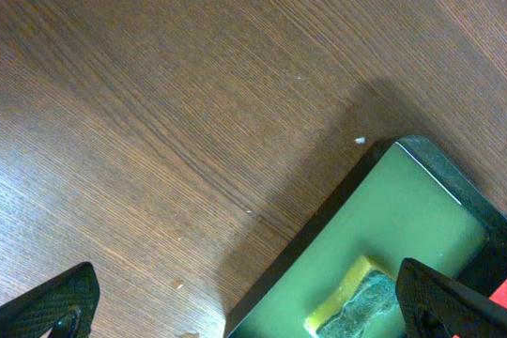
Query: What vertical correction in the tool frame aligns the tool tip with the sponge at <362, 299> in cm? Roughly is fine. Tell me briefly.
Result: A correction of 17 cm down.
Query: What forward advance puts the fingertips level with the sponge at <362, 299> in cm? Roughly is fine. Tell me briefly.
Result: Around 14 cm forward.
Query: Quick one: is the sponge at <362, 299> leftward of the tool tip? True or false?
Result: False.
